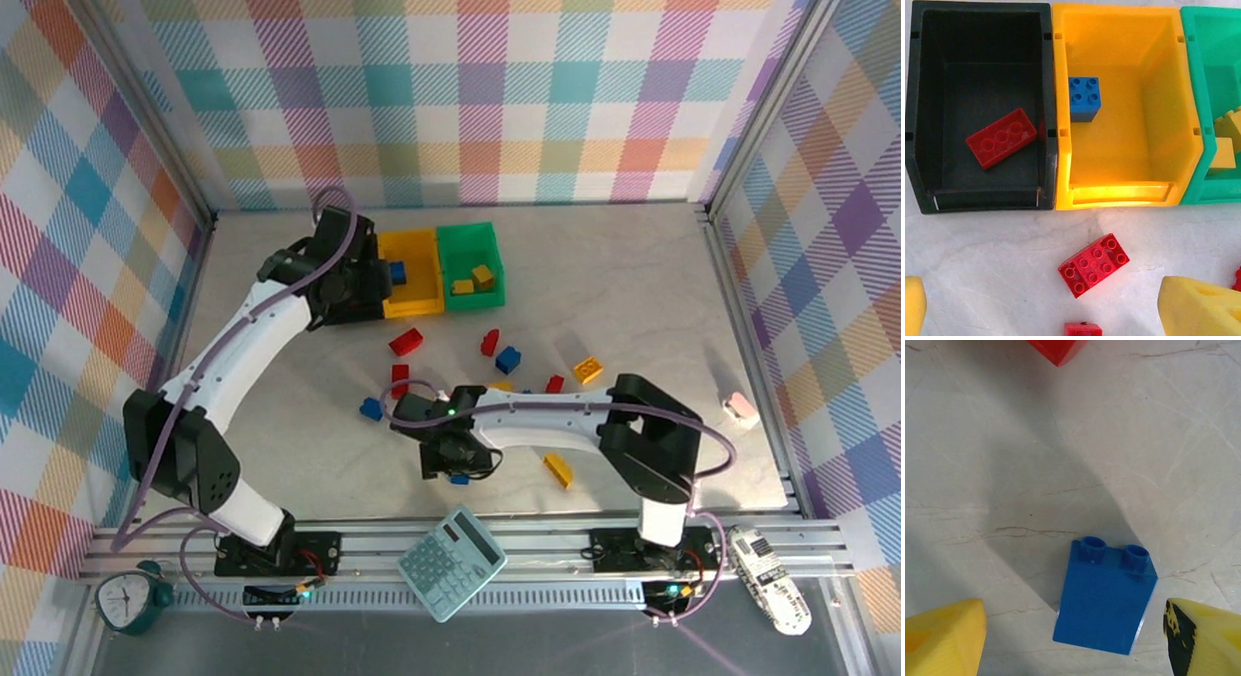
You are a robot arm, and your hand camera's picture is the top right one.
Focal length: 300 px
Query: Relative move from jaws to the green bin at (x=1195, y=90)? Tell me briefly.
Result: Estimate: 135 mm to the right, 32 mm up and 196 mm forward.
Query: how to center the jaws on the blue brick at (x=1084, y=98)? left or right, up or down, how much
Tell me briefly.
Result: Jog 43 mm to the right and 19 mm up.
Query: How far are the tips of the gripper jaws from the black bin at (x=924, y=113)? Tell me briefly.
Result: It measures 207 mm.
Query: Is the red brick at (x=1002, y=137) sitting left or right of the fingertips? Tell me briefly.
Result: Left, that's it.
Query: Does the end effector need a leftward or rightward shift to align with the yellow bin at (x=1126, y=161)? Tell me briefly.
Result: That's right.
